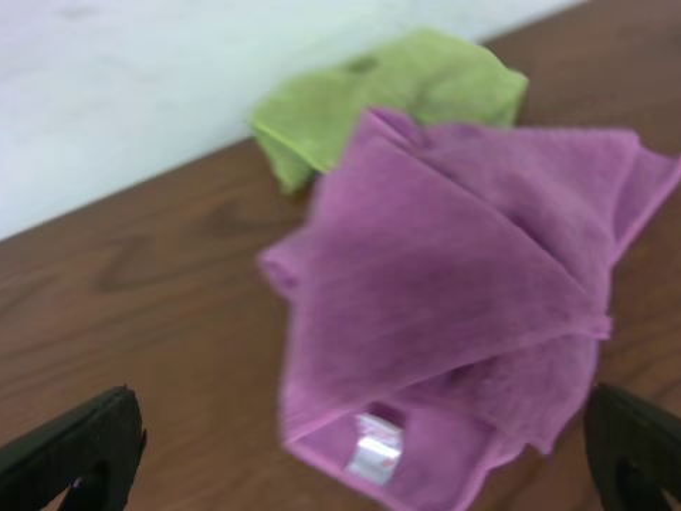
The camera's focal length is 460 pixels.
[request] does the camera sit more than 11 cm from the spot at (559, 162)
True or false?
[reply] true
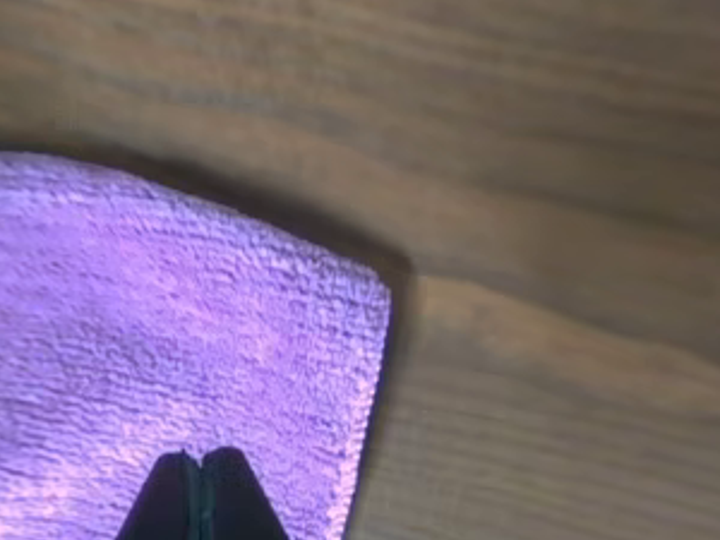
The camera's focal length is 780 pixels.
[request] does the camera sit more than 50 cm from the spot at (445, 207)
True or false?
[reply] false
